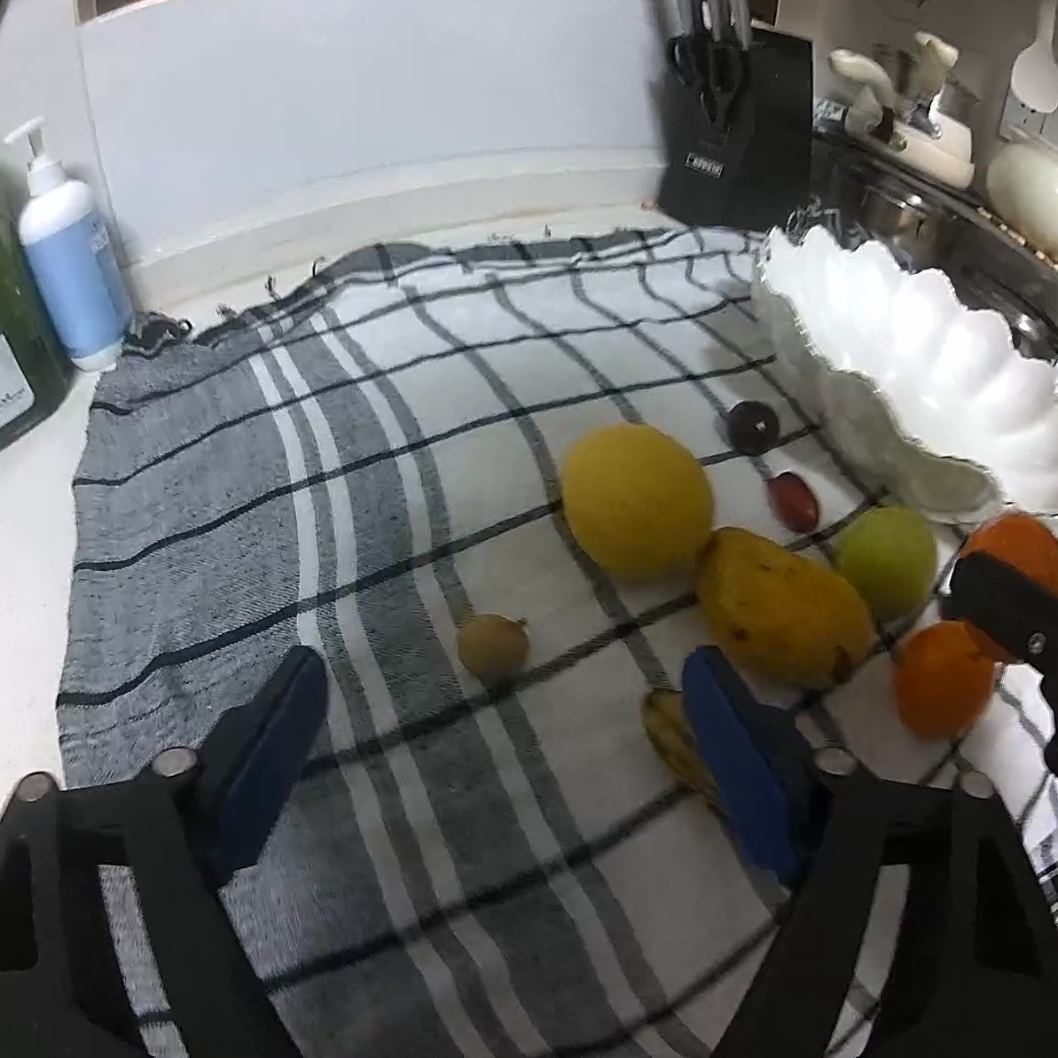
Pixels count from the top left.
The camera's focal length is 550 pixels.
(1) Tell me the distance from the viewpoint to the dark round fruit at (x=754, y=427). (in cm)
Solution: 24.9 cm
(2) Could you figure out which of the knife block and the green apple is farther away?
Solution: the knife block
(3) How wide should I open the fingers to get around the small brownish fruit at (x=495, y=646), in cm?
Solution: 2.4 cm
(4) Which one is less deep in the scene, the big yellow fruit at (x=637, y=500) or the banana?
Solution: the banana
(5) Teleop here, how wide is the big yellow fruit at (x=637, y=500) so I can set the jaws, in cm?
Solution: 5.5 cm
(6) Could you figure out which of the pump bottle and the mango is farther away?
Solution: the pump bottle
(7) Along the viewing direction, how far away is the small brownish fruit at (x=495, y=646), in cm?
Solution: 17.2 cm
